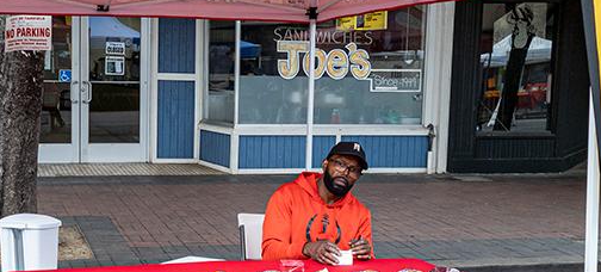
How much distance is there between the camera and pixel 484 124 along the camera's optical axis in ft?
37.0

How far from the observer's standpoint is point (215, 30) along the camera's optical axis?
33.4 ft

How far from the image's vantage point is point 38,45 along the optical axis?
5.26 meters

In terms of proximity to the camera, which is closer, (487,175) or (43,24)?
(43,24)

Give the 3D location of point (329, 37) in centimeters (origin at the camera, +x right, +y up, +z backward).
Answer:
(39, 133, -1027)

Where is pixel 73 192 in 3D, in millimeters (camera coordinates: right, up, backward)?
(-2607, -655, -8450)

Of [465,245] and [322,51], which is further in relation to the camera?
[322,51]

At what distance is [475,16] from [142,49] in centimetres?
464

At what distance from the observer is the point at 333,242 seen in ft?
12.8

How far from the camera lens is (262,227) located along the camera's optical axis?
163 inches

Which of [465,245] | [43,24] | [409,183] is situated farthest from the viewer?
[409,183]

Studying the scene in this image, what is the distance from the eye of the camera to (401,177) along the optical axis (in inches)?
418

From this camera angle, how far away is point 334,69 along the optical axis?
10.4m

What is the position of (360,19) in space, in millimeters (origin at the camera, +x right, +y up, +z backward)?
(808, 1584, -10371)

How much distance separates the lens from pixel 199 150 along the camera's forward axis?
34.6ft

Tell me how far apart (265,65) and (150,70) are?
156cm

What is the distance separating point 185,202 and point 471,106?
4650 millimetres

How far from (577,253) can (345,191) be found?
12.7 feet

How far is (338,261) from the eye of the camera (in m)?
3.57

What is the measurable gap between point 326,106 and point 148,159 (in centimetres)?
258

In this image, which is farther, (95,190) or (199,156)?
(199,156)

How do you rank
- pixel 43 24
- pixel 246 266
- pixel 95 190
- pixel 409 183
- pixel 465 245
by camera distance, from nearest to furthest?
pixel 246 266 → pixel 43 24 → pixel 465 245 → pixel 95 190 → pixel 409 183

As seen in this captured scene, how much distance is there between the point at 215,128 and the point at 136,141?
1.14 metres
